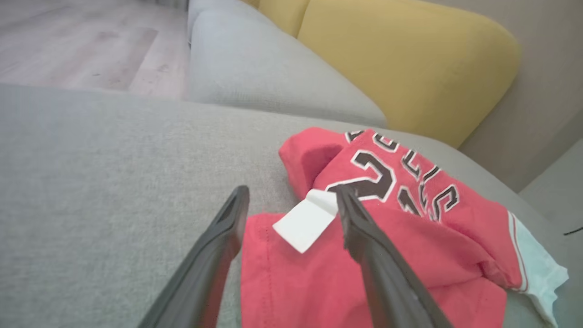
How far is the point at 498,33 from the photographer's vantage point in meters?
0.554

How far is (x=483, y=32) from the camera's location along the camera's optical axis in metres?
0.554

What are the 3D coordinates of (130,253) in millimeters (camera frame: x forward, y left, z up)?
(130, 96, -47)

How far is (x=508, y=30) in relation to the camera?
0.686 m

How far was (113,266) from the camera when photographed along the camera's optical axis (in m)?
0.122

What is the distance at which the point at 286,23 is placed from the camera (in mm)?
1555

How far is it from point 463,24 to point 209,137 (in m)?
0.746

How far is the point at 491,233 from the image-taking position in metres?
0.217

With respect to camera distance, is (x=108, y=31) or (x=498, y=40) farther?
(x=108, y=31)

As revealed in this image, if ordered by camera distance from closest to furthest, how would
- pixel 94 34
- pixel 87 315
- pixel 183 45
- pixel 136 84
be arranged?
pixel 87 315 < pixel 136 84 < pixel 94 34 < pixel 183 45

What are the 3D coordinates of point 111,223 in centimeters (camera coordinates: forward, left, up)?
(13.9, 11.5, -3.2)

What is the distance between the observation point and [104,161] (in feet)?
0.569

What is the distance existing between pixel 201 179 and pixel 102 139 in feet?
0.322

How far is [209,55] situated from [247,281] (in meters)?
0.649

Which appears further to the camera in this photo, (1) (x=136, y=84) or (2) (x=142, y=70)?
(2) (x=142, y=70)

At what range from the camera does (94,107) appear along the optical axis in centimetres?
22.9

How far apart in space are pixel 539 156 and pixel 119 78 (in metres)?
1.661

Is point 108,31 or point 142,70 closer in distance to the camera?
point 142,70

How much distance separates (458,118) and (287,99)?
0.563 metres

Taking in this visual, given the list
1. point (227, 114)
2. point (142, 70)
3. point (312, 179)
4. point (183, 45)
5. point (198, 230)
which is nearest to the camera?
point (198, 230)

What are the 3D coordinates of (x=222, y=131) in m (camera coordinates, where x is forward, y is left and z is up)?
(0.259, 0.081, 0.050)

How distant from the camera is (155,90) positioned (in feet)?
3.402

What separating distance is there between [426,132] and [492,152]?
270 mm
